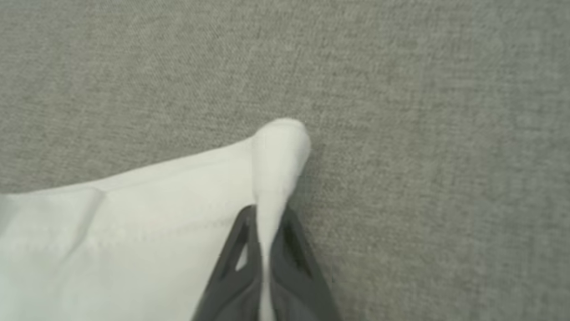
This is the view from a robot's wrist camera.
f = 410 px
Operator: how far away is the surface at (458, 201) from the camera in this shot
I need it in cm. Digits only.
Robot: 8.6
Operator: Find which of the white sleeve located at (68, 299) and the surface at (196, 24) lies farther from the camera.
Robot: surface at (196, 24)
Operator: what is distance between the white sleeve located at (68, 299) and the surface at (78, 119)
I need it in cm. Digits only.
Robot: 5.8
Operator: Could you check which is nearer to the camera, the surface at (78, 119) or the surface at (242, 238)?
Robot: surface at (242, 238)
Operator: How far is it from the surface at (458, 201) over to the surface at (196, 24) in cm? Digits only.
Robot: 9.3
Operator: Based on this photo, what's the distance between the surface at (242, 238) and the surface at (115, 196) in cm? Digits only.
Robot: 4.0
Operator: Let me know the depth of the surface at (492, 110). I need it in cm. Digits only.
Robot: 9.4
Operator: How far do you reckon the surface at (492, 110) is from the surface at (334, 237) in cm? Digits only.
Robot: 4.4
